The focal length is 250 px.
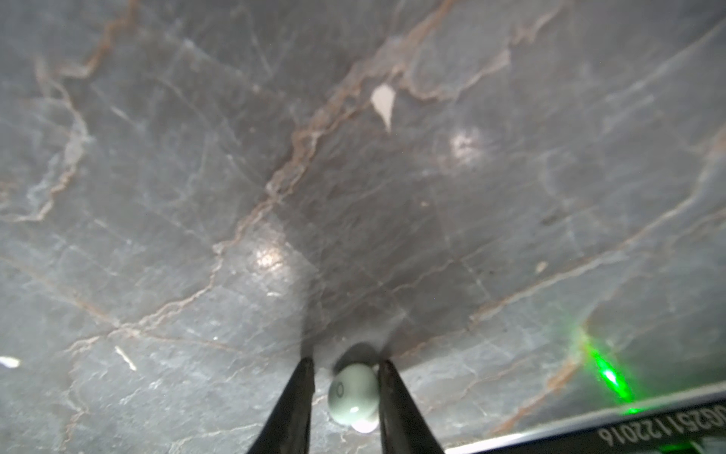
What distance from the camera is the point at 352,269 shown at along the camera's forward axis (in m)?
0.072

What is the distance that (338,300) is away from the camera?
7.8 centimetres

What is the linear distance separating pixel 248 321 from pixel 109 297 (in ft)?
0.139

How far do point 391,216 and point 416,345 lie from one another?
0.163 ft

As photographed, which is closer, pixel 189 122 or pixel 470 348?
pixel 189 122

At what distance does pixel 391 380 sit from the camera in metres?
0.080

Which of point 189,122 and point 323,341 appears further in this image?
point 323,341

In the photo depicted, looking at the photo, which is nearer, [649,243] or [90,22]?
[90,22]

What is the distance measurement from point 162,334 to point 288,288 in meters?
0.050

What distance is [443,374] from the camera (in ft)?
0.318

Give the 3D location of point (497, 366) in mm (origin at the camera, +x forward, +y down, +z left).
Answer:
(94, 48, -56)

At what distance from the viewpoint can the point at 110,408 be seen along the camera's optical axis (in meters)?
0.113

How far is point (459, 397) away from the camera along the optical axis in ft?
0.347

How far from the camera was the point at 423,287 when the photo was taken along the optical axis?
0.075 metres

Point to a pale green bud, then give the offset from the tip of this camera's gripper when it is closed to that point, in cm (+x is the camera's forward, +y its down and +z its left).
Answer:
(354, 392), offset (-0.7, 0.2, -0.3)

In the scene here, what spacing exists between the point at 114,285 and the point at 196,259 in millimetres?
29

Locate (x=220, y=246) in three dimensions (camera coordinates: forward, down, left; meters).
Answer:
(0.068, 0.005, 0.034)

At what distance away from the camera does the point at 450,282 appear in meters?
0.074
